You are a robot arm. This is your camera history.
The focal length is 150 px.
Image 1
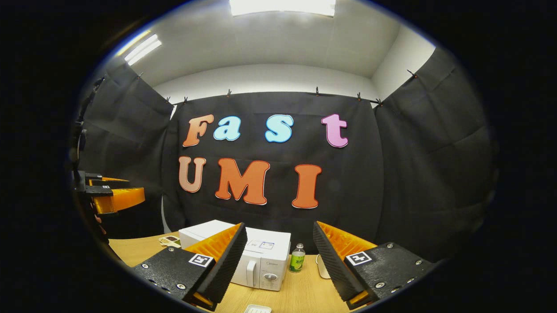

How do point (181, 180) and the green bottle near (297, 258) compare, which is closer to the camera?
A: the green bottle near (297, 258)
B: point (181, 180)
A

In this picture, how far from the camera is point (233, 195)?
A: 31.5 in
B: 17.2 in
A

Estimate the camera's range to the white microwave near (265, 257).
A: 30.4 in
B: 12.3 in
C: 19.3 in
B

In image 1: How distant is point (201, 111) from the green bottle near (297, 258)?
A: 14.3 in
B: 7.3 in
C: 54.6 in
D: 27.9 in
C

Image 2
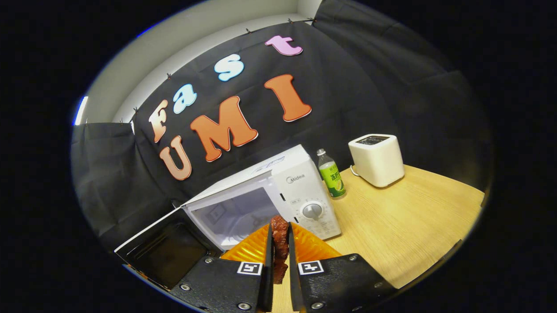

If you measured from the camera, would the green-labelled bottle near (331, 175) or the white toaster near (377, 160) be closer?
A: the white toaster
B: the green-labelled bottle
A

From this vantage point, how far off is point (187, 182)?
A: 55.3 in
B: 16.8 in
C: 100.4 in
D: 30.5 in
D

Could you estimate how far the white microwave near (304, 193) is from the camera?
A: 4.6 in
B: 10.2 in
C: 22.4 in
B

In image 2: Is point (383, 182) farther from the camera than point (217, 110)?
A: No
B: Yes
A

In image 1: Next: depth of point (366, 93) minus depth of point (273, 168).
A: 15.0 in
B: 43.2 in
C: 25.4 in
C

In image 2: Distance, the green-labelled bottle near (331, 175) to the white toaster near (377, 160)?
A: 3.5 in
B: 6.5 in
B

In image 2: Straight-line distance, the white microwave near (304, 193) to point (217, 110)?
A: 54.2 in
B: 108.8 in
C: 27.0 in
C

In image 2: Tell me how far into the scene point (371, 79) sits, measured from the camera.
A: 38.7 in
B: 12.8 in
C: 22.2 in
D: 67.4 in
C

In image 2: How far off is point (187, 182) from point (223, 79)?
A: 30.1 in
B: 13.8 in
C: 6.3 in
A

